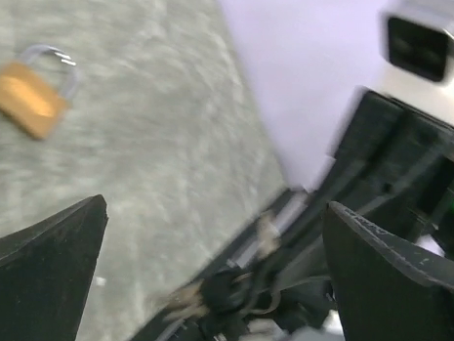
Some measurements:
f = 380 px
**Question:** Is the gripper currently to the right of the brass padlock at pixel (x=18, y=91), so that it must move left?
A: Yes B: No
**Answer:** A

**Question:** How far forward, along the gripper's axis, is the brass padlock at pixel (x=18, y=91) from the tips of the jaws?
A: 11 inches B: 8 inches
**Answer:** B

